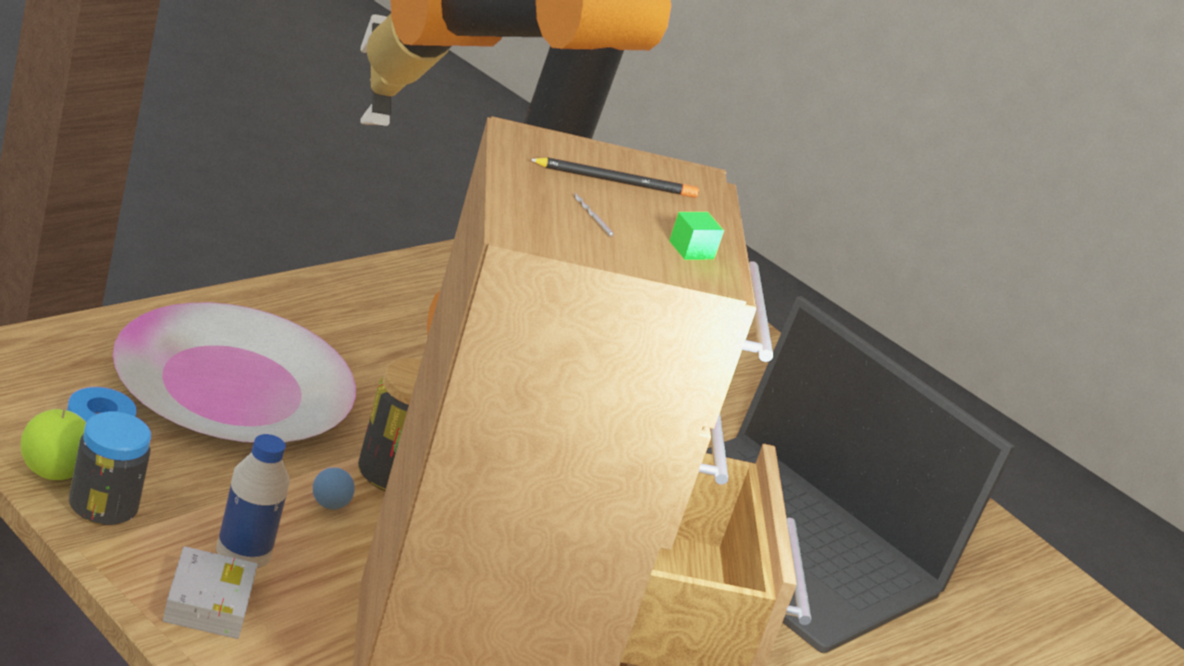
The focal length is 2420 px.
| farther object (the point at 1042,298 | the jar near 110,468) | the point at 1042,298 |
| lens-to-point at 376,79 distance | 2.71 m |
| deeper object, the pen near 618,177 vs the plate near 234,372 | the plate |
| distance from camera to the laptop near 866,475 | 2.65 m |
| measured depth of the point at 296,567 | 2.37 m |
